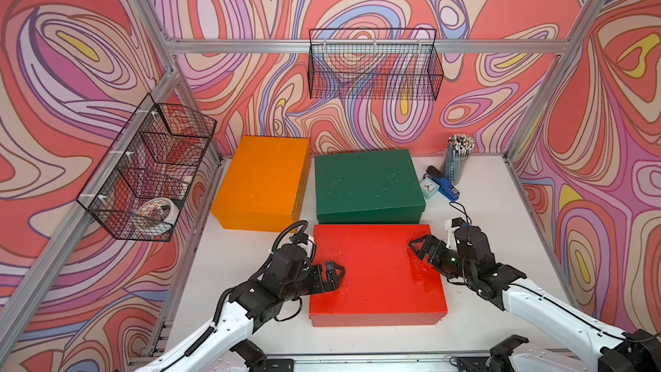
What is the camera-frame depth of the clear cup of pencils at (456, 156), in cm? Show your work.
Edge pixels: (446, 178), (465, 133)
True size: about 16.9 cm
Apparent size = sqrt((465 - 446)^2 + (178 - 133)^2) = 49 px
Focal length: about 310 px
Distance = focal length * true size / apparent size = 310 * 16.9 / 49 = 106.9 cm
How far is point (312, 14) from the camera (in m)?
0.867
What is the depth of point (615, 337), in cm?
44.3
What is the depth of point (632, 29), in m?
0.729
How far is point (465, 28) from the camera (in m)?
0.903
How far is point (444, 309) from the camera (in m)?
0.740
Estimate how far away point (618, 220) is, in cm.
76.6
